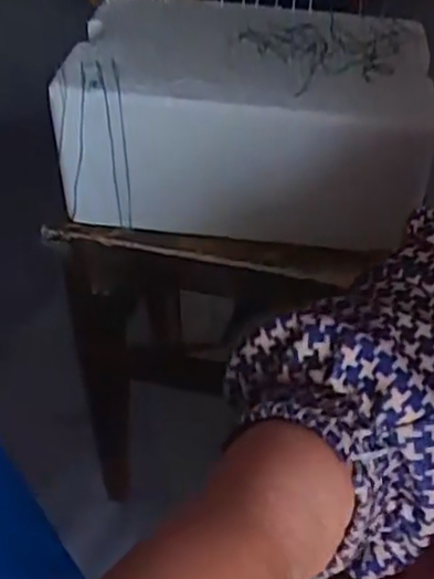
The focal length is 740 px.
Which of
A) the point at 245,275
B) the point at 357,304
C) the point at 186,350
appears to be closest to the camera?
the point at 357,304

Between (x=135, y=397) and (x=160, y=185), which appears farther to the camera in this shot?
(x=135, y=397)

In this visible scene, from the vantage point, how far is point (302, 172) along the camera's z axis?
605mm

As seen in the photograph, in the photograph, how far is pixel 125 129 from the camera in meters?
0.584

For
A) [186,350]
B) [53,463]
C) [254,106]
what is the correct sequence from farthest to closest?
[53,463], [186,350], [254,106]

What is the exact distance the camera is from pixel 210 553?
19.1 cm

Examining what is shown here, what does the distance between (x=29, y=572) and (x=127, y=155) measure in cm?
36.5

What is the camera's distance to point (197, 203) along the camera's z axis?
25.14 inches

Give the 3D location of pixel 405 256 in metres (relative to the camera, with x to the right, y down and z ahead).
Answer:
(0.081, -0.014, 0.311)

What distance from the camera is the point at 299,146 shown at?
1.913ft

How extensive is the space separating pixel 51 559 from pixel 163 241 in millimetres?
343

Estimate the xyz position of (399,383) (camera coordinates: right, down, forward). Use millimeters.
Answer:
(61, 32, 243)

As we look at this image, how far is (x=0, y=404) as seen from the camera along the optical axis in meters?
1.068

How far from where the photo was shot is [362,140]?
0.573 meters

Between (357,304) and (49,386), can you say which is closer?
(357,304)

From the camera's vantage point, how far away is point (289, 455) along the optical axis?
0.739ft

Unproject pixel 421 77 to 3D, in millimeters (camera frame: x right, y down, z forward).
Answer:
(170, -174, 617)

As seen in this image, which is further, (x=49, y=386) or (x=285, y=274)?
(x=49, y=386)

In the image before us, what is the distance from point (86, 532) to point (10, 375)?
0.310 metres

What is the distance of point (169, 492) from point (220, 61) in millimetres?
556

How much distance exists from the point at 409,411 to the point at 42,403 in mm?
907

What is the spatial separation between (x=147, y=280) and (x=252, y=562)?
0.475 metres

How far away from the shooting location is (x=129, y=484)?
0.913 m
